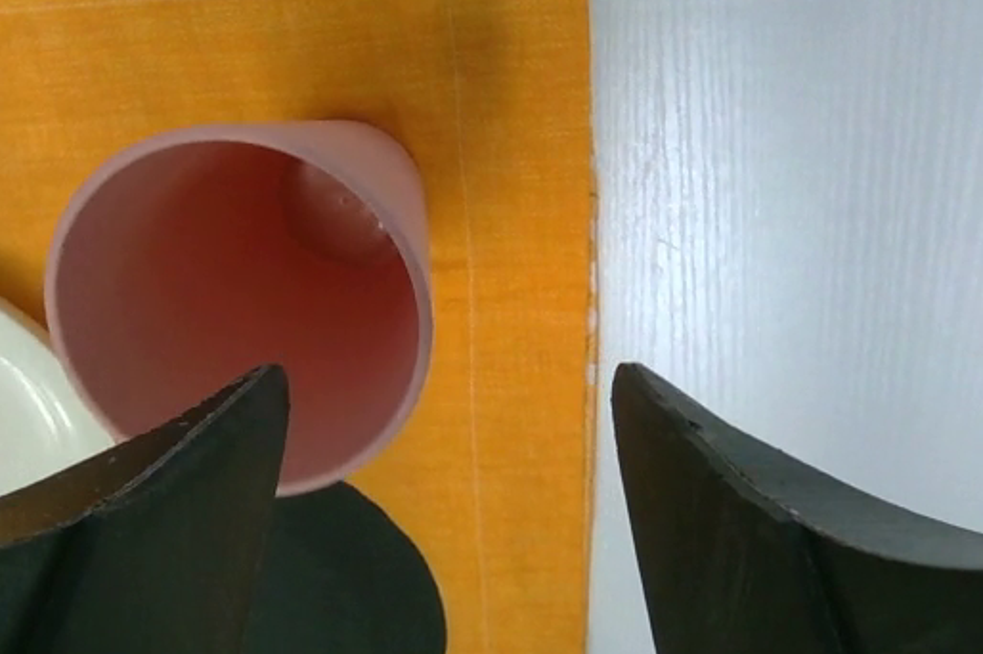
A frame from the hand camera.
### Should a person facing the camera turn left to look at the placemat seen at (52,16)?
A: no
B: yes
A

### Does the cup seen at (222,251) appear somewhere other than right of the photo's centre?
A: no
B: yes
B

